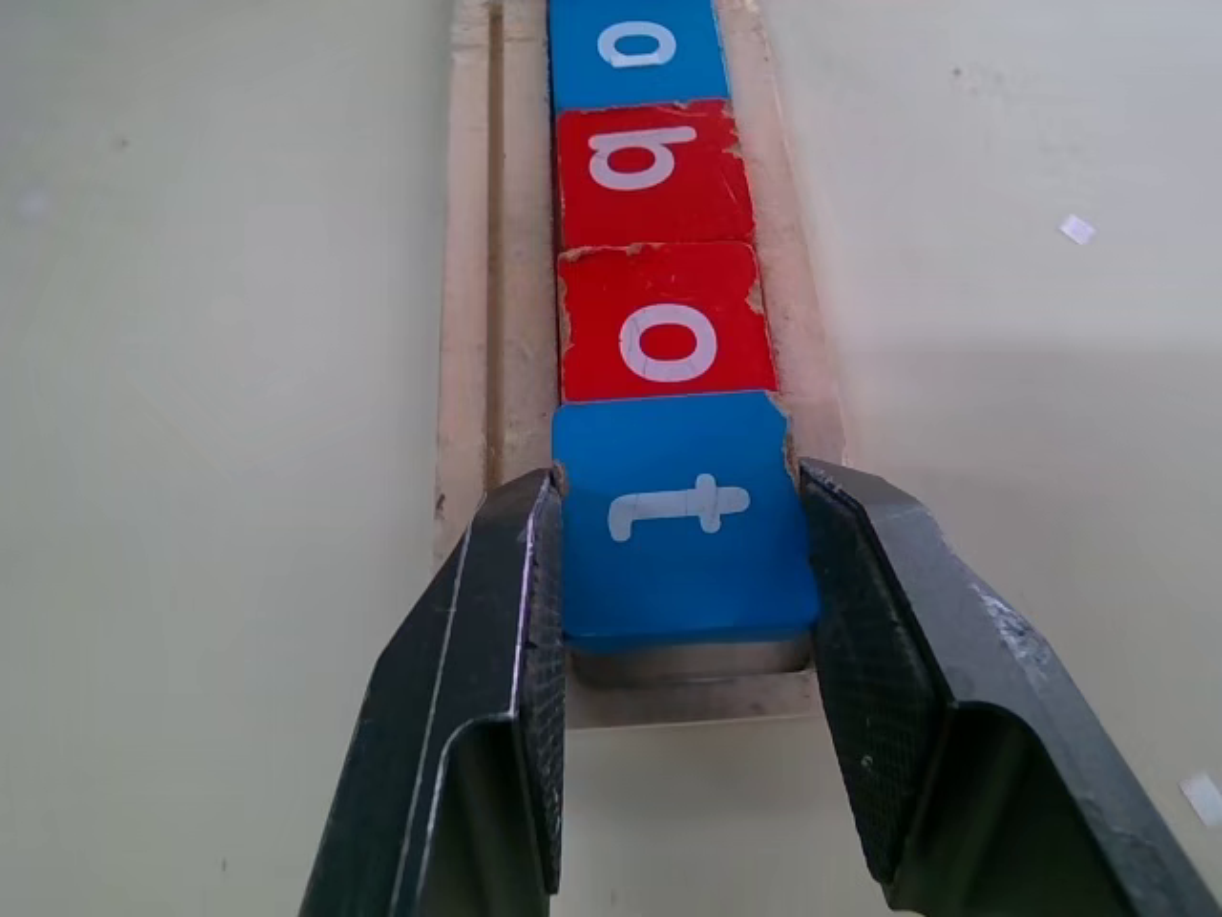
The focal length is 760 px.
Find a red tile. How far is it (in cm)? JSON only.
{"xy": [659, 319], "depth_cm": 10.9}
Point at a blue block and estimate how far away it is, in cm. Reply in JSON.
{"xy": [690, 568], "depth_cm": 8.8}
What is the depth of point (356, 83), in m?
0.15
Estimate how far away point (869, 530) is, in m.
0.07
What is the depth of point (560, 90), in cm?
13.0
